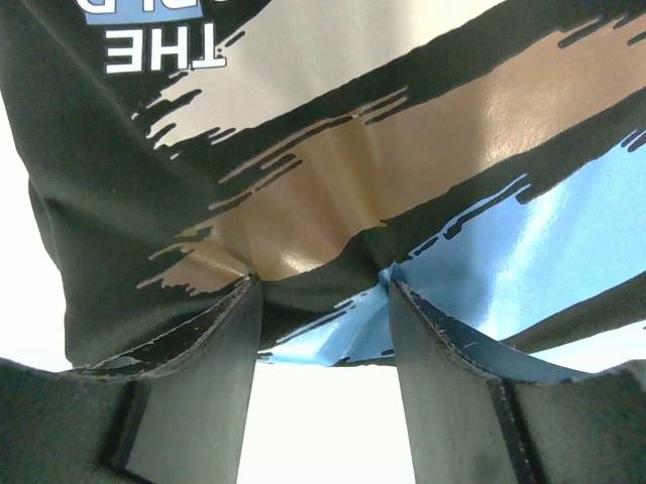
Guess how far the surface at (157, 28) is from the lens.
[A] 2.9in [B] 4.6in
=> [B]
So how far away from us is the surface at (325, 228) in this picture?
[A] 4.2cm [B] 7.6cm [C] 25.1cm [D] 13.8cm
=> [D]
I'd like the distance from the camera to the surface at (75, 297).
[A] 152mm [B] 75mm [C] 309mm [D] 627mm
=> [A]
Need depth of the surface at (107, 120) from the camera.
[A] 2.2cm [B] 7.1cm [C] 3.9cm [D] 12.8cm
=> [D]
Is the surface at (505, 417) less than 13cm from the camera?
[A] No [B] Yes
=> [B]
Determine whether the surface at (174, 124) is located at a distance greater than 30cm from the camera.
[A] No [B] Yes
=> [A]
